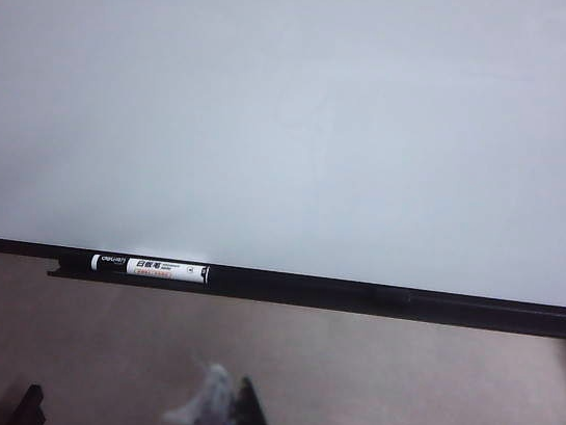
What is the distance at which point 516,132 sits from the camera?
0.36m

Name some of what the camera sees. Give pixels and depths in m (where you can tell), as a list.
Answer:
- blurred white scrap (201, 406)
- whiteboard (269, 112): 0.368 m

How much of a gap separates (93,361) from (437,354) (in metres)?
0.71

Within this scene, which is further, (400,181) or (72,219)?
(72,219)

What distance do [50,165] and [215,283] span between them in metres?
0.17

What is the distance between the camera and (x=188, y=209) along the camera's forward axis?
412mm

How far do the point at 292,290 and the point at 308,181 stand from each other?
0.10m

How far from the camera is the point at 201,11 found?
0.34 m

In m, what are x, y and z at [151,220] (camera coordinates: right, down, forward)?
(-0.118, 0.007, 0.421)

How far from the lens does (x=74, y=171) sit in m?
0.41

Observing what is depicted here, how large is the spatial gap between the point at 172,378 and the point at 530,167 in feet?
2.29

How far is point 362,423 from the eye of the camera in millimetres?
898

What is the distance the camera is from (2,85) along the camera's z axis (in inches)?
14.97

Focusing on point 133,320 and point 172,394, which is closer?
point 172,394

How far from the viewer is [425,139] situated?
36.6 cm

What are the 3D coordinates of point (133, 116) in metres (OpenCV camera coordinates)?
(-0.121, -0.077, 0.380)

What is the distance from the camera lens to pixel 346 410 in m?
0.91

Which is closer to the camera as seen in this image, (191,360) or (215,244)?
(215,244)
